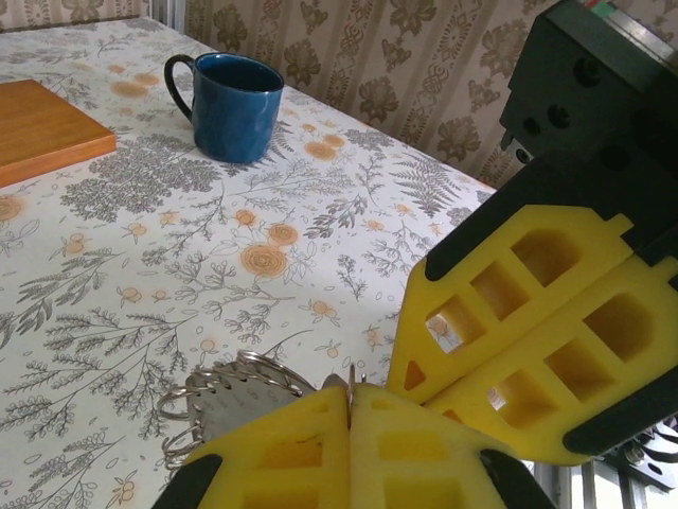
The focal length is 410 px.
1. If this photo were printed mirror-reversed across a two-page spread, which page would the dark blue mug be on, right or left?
right
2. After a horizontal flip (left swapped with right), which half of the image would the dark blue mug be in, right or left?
right
